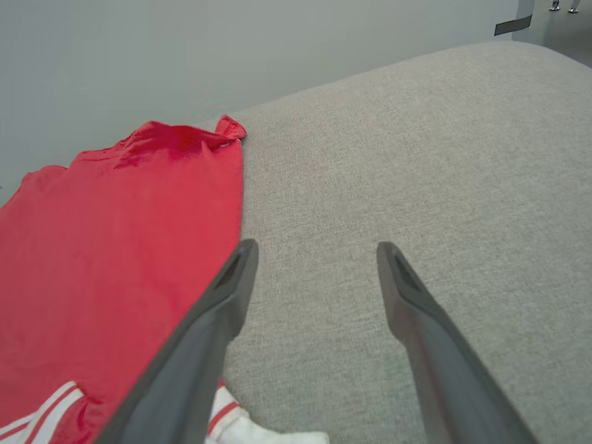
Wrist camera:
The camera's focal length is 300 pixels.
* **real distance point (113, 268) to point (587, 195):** 34 centimeters
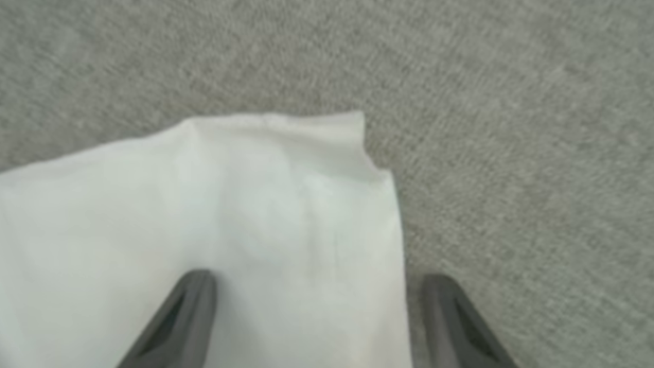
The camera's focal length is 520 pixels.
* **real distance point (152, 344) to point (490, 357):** 5 centimeters
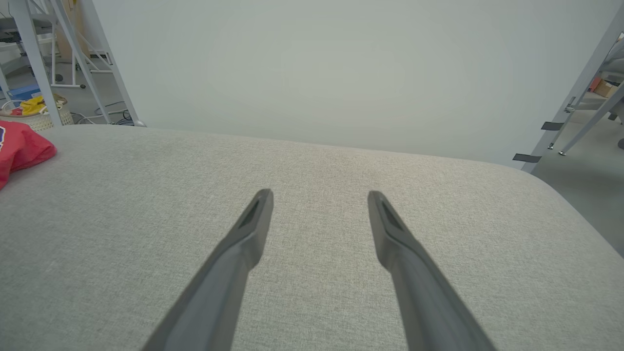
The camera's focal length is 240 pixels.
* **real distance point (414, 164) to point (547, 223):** 19 centimeters
